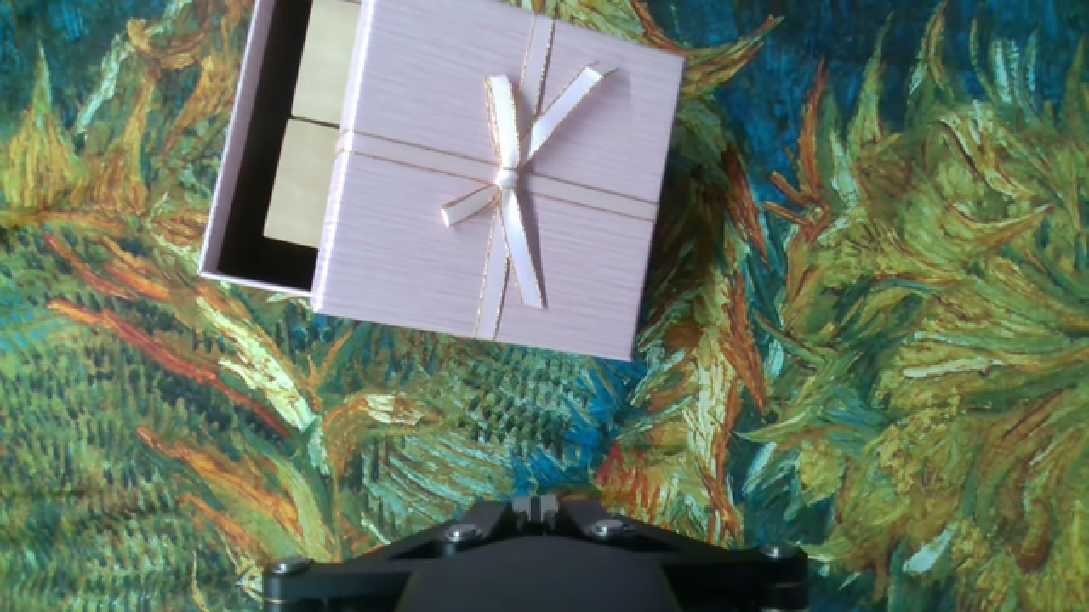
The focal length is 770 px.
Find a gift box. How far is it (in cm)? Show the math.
Position in the image: (497, 158)
Endpoints: (232, 125), (656, 201)
Apparent size = √((656 − 232)² + (201 − 125)²) = 431 px
Actual size ≈ 20.4 cm
Distance from the camera = focal length × actual size ÷ apparent size = 770 × 20.4 ÷ 431 = 36.4 cm
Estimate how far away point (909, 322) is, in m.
0.426
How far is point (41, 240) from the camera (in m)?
0.422
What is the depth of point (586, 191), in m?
0.361
